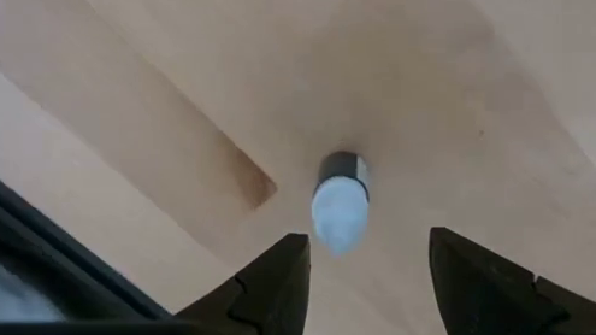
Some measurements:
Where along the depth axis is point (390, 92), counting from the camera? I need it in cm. 14.6
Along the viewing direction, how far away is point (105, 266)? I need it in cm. 20.7
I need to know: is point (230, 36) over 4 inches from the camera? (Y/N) Y
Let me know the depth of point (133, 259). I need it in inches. 8.0
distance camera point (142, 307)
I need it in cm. 21.1
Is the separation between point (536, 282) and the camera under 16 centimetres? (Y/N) Y
